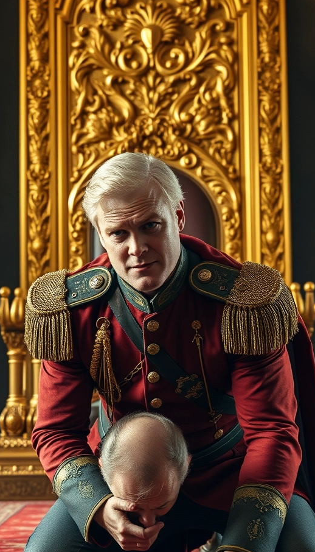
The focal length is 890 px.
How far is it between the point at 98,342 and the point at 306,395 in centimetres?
58

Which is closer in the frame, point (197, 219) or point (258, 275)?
point (258, 275)

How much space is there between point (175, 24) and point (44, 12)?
99 cm

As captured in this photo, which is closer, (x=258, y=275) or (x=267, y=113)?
(x=258, y=275)

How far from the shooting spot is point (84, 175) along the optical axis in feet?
21.5

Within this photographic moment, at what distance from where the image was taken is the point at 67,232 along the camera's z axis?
6521mm

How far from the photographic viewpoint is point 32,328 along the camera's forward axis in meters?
2.36

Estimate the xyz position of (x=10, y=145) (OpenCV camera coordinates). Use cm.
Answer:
(-113, -100, 683)

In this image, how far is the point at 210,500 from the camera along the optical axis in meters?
2.34

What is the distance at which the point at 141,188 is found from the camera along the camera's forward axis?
7.25 feet

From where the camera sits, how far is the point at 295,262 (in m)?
6.73

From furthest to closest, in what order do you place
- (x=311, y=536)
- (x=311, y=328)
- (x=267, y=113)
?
(x=267, y=113) > (x=311, y=328) > (x=311, y=536)

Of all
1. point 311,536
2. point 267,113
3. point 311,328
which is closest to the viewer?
point 311,536

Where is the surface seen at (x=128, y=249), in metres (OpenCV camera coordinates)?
(-0.07, -0.07, 2.21)

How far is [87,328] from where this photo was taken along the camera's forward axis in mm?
2386

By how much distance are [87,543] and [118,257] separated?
741 mm

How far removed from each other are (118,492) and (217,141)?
4.86m

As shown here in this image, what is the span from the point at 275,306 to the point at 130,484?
0.58 m

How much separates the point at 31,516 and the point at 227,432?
6.43 feet

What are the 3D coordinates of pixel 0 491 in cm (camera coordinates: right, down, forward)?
(-86, 118, 486)

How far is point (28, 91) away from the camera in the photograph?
6632 millimetres

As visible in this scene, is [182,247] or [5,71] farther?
[5,71]

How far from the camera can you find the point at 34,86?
6637 millimetres
